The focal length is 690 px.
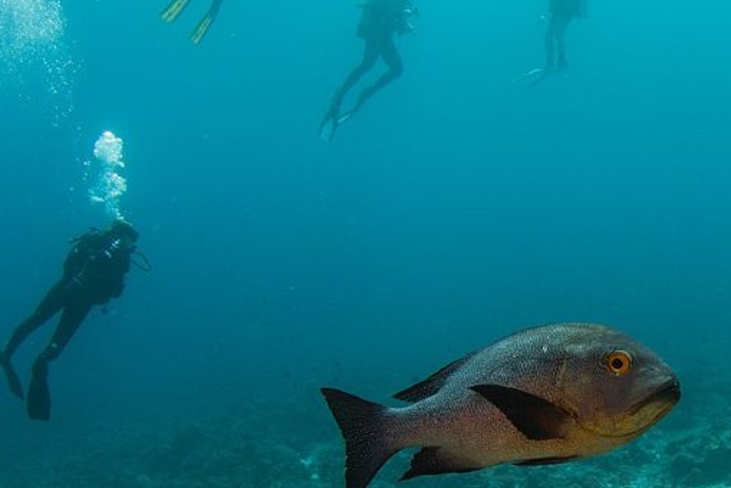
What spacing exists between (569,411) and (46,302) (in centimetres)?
1159

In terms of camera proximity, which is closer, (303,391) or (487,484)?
(487,484)

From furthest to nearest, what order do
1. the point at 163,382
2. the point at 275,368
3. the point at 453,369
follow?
the point at 163,382 > the point at 275,368 > the point at 453,369

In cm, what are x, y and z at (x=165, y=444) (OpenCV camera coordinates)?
(-615, 623, 2209)

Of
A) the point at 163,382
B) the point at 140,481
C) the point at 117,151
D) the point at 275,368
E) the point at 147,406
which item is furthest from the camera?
the point at 163,382

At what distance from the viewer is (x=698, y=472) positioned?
36.6 ft

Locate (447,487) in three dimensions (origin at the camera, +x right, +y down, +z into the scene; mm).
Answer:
(1482, 4365, 12343)

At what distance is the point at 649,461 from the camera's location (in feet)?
42.5

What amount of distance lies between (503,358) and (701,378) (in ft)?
71.9

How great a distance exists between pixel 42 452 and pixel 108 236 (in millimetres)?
20631

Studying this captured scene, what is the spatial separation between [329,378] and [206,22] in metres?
20.1

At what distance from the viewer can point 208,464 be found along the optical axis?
17.5 m

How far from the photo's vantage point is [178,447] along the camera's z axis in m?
20.8

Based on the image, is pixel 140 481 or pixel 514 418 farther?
pixel 140 481

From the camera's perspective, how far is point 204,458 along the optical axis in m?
18.3

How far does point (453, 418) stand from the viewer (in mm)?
1690

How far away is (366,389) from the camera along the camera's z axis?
2922 cm

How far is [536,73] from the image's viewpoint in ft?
78.0

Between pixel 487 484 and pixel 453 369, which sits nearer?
pixel 453 369

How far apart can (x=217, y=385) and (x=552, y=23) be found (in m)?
32.1

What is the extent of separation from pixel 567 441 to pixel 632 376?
209 mm

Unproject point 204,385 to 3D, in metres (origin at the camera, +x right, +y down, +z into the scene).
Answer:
(-10.56, 9.38, 46.85)

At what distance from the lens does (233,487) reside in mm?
14053
